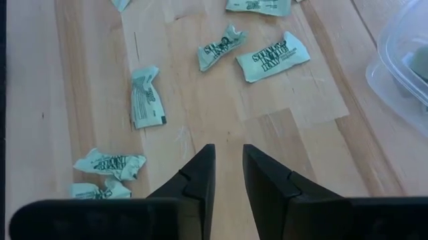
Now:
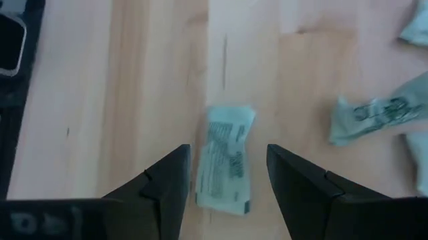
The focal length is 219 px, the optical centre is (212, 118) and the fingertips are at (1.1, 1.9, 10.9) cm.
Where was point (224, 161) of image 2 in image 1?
[143, 96]
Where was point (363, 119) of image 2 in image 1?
[209, 52]
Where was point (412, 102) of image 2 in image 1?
[229, 38]
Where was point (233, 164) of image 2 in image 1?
[148, 95]
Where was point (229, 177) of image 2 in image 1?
[148, 103]
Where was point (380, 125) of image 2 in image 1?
[218, 52]
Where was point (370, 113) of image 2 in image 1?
[211, 48]
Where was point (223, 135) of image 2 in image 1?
[140, 83]
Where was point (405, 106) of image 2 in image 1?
[228, 41]
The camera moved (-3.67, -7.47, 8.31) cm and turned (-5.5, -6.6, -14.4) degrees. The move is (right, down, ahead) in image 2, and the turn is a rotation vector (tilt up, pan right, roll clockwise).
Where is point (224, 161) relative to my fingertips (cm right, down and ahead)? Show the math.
In image 1: (143, 96)
Lens distortion: small
Without the rotation = (143, 96) rotated by (5.5, 6.6, 14.4) degrees = (179, 62)
Shift in y = 62 − 161 = -99 px
Pixels from centre = 62 − 118 = -56 px
Depth = (focal length × move down − pixels from centre × move ahead) ÷ shift = (219 × (-7.47) − (-56) × 8.31) ÷ (-99) = (-1635.93 − (-465.36)) ÷ (-99) = -1170.57 ÷ (-99) = 11.8 cm
Right of the camera = (x − centre x) × depth ÷ focal length = (224 − 212) × 11.8 ÷ 219 = 0.6 cm
Down from the camera = (y − centre y) × depth ÷ focal length = (161 − 118) × 11.8 ÷ 219 = 2.3 cm
From the fingertips = (right, down, depth) − fingertips = (0.6, 2.3, 11.8) − (1.1, 1.9, 10.9) = (-0.5, 0.4, 0.9) cm
Between the fingers? maybe
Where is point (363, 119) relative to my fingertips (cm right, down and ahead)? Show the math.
In image 1: (209, 52)
Lens distortion: small
Without the rotation = (209, 52) rotated by (5.5, 6.6, 14.4) degrees = (254, 32)
Shift in x = 254 − 363 = -109 px
Pixels from centre = 254 − 212 = 42 px
Depth = (focal length × move right − pixels from centre × move ahead) ÷ shift = (219 × (-3.67) − 42 × 8.31) ÷ (-109) = (-803.73 − 349.02) ÷ (-109) = -1152.75 ÷ (-109) = 10.6 cm
Right of the camera = (x − centre x) × depth ÷ focal length = (363 − 212) × 10.6 ÷ 219 = 7.3 cm
Down from the camera = (y − centre y) × depth ÷ focal length = (119 − 118) × 10.6 ÷ 219 = 0.0 cm
From the fingertips = (right, down, depth) − fingertips = (7.3, 0.0, 10.6) − (1.1, 1.9, 10.9) = (6.2, -1.9, -0.3) cm
Between the fingers? no
